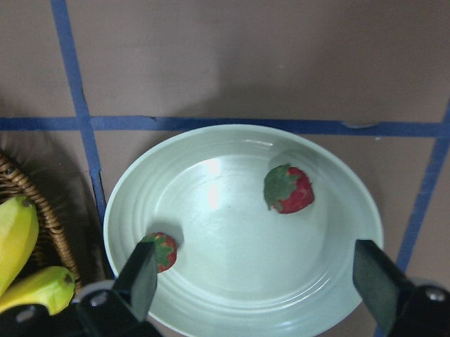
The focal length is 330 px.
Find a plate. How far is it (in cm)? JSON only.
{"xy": [258, 272], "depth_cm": 26.2}
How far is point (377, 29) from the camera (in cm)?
18.1
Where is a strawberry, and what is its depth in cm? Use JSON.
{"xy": [288, 189], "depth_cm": 20.3}
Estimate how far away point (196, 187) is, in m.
0.232
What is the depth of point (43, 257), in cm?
26.6
